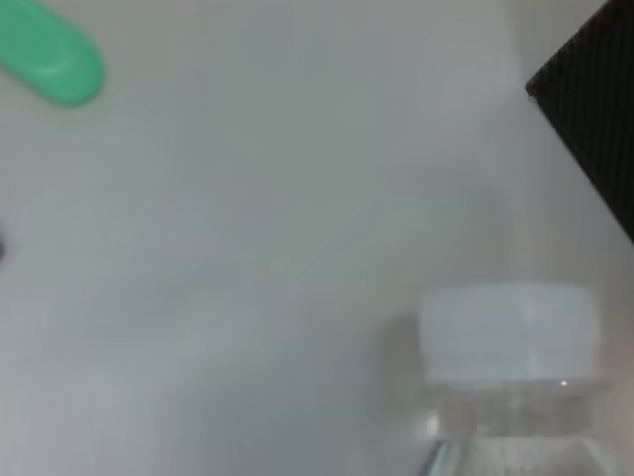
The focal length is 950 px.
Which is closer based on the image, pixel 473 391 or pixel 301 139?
pixel 473 391

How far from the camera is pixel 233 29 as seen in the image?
0.722ft

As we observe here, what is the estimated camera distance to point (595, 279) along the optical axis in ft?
0.719

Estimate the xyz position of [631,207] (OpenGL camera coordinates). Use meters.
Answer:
(0.067, 0.006, -0.209)

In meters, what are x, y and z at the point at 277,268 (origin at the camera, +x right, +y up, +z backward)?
(-0.009, -0.007, -0.212)

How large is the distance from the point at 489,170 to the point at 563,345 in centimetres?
6.0

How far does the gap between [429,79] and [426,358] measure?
0.213 feet

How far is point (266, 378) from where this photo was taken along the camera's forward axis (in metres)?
0.208

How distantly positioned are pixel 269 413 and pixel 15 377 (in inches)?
2.16

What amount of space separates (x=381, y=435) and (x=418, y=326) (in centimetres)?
2.5

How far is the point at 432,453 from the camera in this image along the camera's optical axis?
0.673 ft

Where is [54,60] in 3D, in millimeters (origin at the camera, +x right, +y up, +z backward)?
(-57, 38, -207)

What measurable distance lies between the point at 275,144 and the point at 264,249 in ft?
0.079

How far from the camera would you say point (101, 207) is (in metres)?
0.210

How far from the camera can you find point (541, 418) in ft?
0.611

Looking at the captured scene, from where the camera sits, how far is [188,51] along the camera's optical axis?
218mm

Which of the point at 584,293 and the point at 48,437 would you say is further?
the point at 48,437

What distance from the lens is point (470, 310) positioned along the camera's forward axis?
179mm

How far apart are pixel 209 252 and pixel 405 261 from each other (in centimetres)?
4.4

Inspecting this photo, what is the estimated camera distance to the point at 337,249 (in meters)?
0.215
